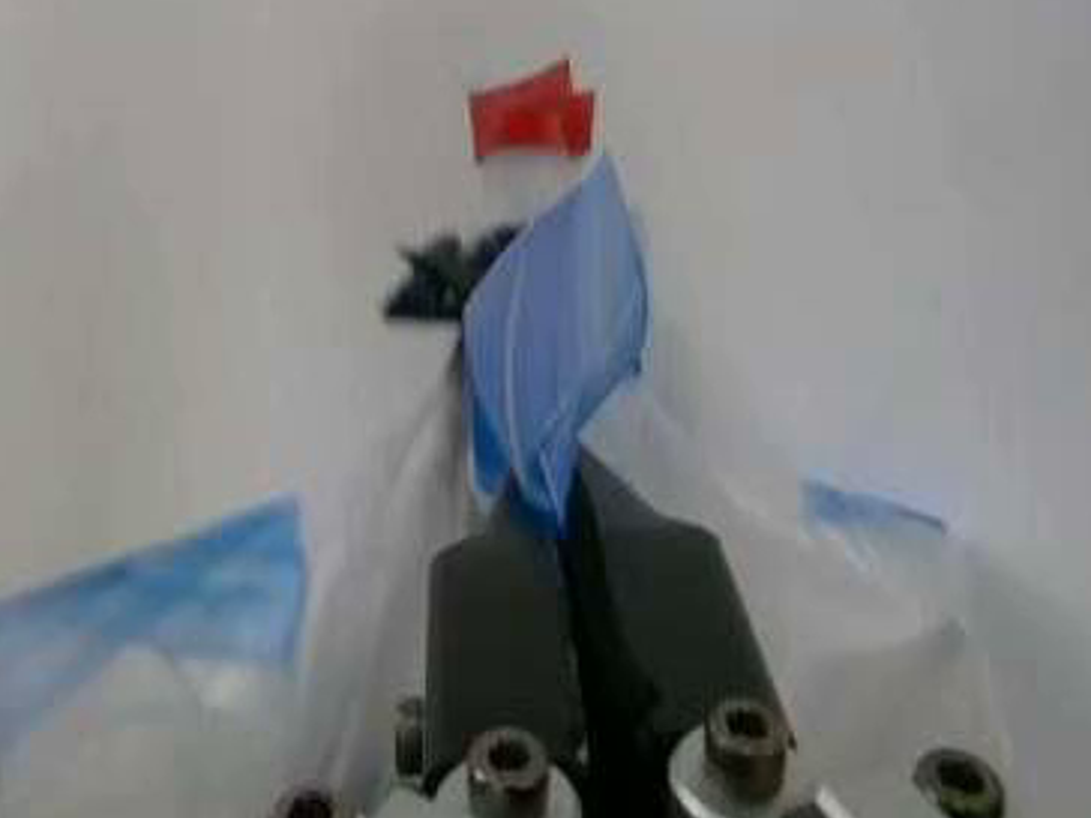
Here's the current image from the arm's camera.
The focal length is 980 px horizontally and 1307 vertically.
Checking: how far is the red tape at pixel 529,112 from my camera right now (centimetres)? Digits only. 44.6
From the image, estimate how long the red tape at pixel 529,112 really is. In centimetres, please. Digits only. 6.1
